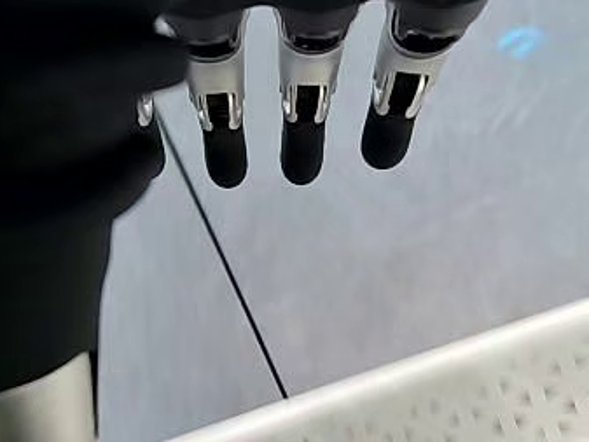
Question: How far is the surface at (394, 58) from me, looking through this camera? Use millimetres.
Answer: Estimated at 155 millimetres.

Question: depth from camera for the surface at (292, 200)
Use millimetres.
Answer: Somewhere near 507 millimetres.

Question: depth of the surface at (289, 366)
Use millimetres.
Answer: It's 524 millimetres away.

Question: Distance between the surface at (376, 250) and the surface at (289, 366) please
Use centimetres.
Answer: About 14.4 centimetres, straight-line.

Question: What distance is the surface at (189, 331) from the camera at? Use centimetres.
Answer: The depth is 56.5 centimetres.

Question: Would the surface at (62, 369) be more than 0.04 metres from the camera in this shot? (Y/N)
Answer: Y

